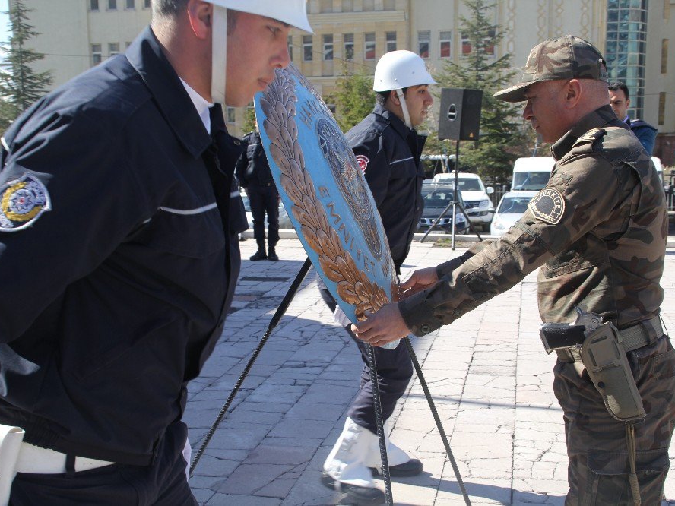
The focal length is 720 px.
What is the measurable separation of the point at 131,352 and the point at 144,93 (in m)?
0.54

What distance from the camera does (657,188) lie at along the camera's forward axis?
2.39 meters

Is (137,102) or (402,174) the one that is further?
(402,174)

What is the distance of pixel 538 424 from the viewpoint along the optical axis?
4.69m

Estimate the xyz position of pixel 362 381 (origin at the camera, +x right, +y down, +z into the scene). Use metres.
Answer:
(0.13, 0.68, 3.82)

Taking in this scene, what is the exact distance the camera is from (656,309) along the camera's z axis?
2.48 meters

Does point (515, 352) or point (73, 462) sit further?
point (515, 352)

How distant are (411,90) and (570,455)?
2235 millimetres

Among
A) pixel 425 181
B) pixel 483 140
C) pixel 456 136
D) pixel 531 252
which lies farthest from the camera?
pixel 483 140

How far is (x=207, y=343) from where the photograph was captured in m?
1.69

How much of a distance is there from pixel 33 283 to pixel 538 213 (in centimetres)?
162

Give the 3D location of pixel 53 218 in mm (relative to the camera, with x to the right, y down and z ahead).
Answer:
(-498, -61, 1271)

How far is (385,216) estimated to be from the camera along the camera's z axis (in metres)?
3.81

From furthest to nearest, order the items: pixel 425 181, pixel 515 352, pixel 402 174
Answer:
pixel 425 181 → pixel 515 352 → pixel 402 174

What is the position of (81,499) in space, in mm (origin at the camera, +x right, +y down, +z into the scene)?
(-549, 529, 1555)

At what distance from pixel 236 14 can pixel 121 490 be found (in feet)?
3.53

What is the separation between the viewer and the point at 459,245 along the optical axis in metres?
14.2

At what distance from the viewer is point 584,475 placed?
2.44 meters

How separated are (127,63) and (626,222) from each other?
1.66 m

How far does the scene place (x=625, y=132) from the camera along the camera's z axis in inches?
96.9

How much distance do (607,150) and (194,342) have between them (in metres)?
1.48

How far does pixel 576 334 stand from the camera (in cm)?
237

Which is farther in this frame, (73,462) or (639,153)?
(639,153)
